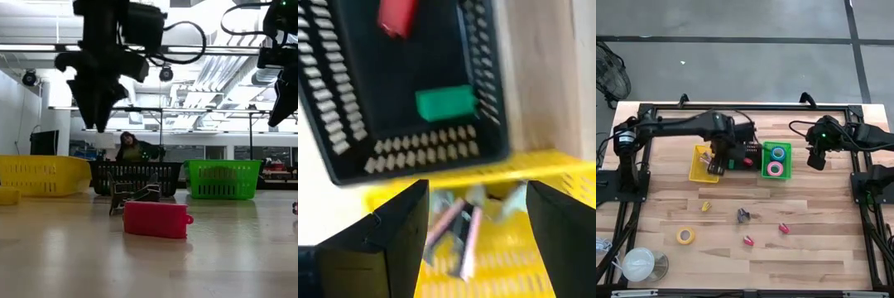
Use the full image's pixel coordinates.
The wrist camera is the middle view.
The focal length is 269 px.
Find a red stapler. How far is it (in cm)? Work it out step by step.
Pixel: (395, 16)
Edge pixels: (377, 16), (413, 19)
Size in the image = sqrt((413 - 377)**2 + (19 - 16)**2) = 36 px
Physical size ~ 2.2 cm
Depth = focal length * physical size / size in the image = 269 * 2.2 / 36 = 16.4 cm
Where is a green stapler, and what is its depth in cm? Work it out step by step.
Pixel: (446, 104)
Edge pixels: (444, 87), (448, 118)
Size in the image = sqrt((448 - 444)**2 + (118 - 87)**2) = 31 px
Physical size ~ 2.0 cm
Depth = focal length * physical size / size in the image = 269 * 2.0 / 31 = 17.4 cm
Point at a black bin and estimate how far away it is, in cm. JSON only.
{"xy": [338, 141], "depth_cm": 16.8}
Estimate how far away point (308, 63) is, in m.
0.152
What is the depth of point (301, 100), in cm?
14.8
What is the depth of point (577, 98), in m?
0.199
